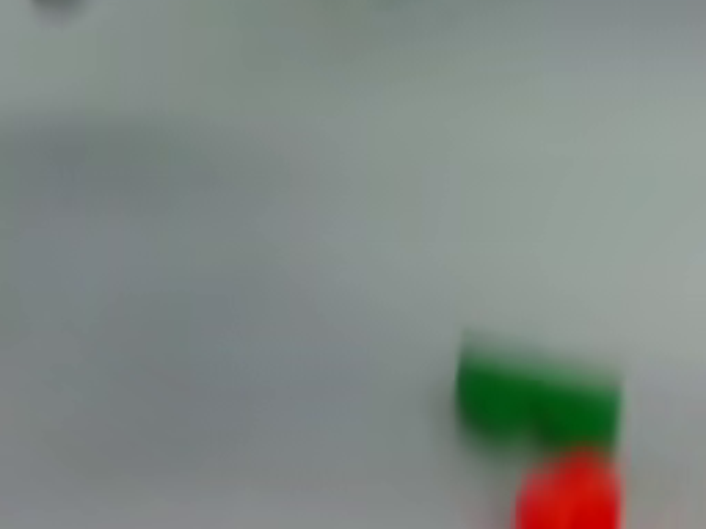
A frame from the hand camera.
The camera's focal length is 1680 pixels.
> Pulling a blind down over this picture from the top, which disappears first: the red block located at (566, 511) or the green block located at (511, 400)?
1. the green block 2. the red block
1. the green block
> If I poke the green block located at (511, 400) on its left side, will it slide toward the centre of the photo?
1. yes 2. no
2. no
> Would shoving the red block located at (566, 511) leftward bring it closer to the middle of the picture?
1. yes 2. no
1. yes
